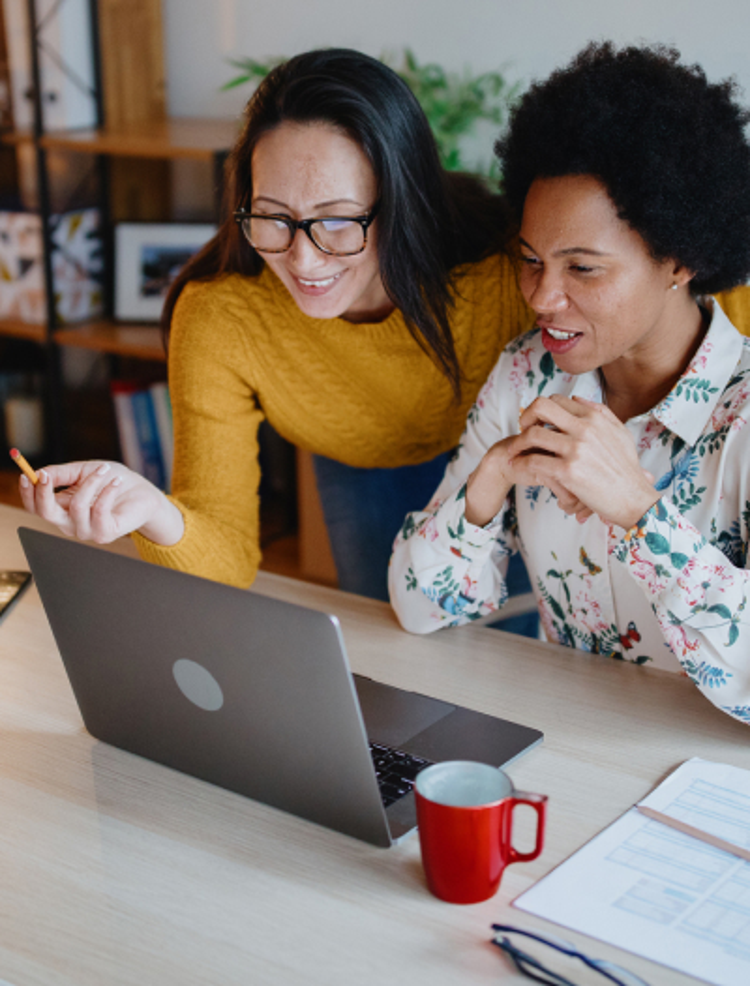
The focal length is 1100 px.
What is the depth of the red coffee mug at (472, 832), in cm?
79.1
